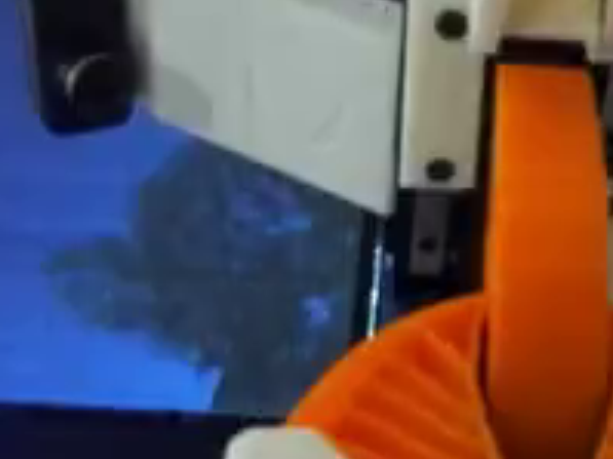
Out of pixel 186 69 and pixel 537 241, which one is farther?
pixel 186 69

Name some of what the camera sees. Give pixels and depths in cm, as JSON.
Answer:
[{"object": "wedge", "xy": [546, 275], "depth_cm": 16.5}]

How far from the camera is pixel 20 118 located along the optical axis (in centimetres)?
251.5

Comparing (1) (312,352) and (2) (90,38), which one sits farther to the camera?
(1) (312,352)

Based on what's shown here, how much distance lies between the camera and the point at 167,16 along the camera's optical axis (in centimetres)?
33.7

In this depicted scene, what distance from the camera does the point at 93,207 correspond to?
2.431 meters

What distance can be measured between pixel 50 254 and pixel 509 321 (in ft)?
7.550

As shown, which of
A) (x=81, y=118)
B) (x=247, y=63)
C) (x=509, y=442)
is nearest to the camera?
(x=509, y=442)

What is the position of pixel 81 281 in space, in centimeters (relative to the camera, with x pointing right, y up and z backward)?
(-43.6, -10.6, -237.9)

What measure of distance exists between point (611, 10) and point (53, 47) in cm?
18.6

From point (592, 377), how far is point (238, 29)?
0.189 m

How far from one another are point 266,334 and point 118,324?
29.0cm

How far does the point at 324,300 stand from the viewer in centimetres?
231.7

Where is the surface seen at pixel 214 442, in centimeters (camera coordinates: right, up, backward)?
(-14.4, -34.5, -187.9)

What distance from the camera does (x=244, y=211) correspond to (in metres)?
2.399

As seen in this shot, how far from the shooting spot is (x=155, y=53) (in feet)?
1.131

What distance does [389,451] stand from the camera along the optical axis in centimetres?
16.1

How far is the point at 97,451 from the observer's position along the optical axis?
1885 mm
